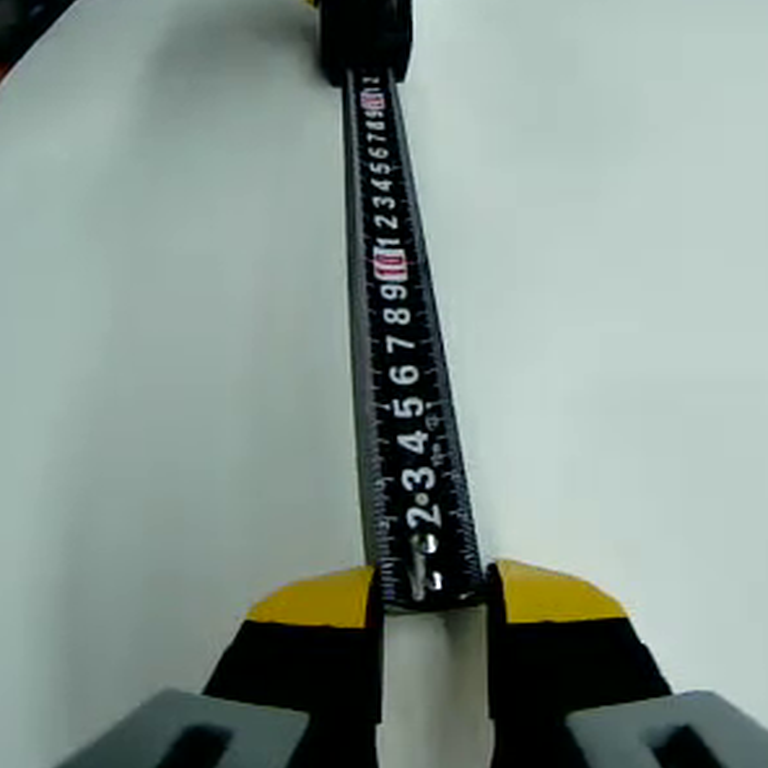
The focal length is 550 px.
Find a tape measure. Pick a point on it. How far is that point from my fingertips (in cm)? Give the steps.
Where the fingertips would meet: pixel (461, 559), depth ≈ 12.5 cm
Tape measure: pixel (419, 517), depth ≈ 12.4 cm
Forward = object depth - fingertip depth = 12.4 - 12.5 = -0.1 cm
Right of the fingertips ≈ -1.0 cm
Down from the fingertips ≈ -1.2 cm
Total distance = √(forward² + right² + down²) = √((-0.1)² + (-1.0)² + (-1.2)²) = 1.6 cm
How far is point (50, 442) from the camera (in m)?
0.142
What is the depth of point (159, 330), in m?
0.170
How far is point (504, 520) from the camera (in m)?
0.140
